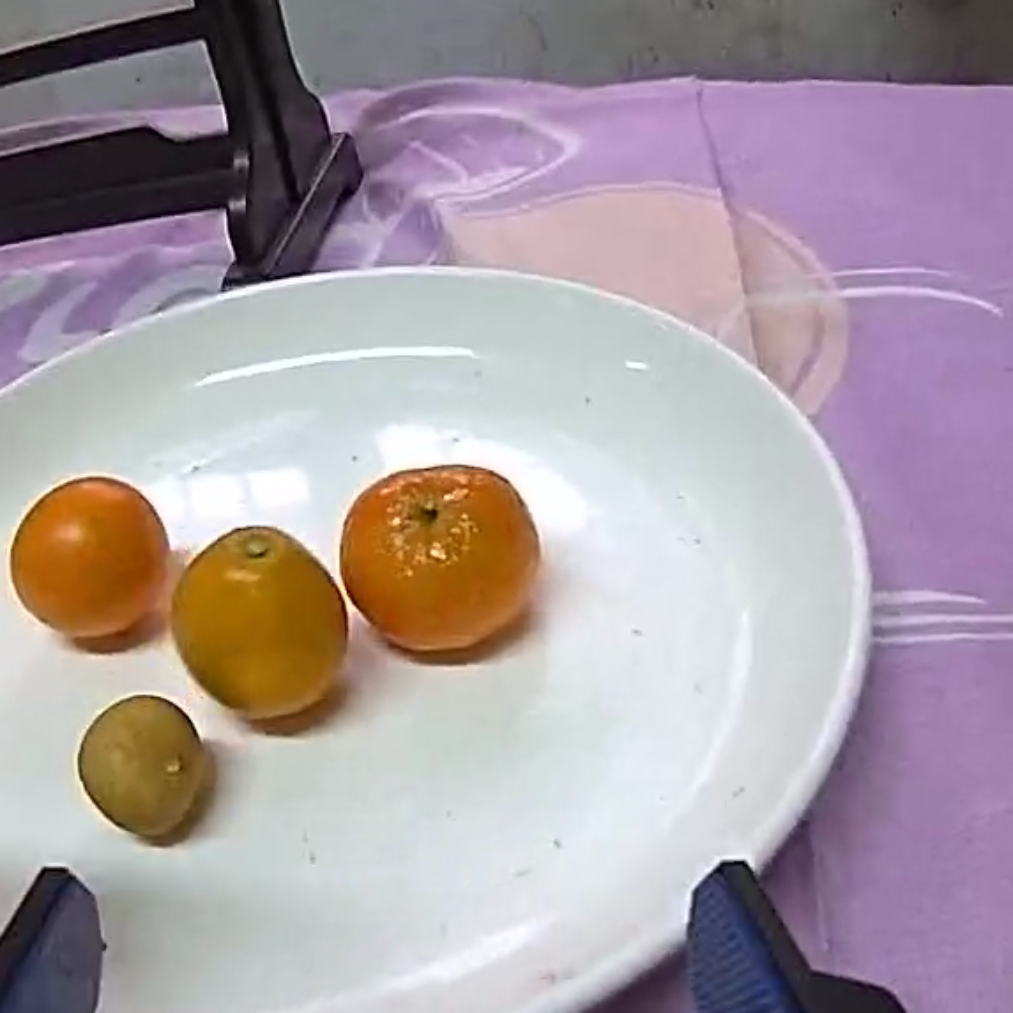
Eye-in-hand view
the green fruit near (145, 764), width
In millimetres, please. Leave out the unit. 26
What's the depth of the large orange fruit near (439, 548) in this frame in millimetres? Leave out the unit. 225
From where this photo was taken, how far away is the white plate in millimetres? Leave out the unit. 200
